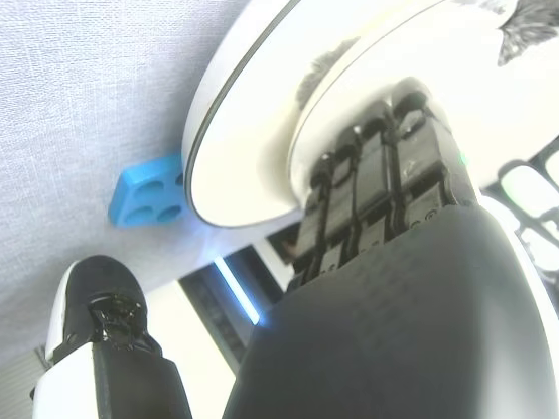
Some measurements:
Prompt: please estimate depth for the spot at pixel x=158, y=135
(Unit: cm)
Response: About 12.8 cm from the camera.

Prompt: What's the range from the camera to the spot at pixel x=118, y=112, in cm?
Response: 10.8 cm or so.

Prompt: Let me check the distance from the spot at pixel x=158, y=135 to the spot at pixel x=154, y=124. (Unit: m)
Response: Somewhere around 0.007 m.

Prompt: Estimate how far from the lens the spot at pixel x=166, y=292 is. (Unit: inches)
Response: That's 19.6 in.

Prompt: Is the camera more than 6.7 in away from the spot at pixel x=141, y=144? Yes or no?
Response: no

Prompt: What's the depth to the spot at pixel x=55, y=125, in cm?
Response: Roughly 9.9 cm.

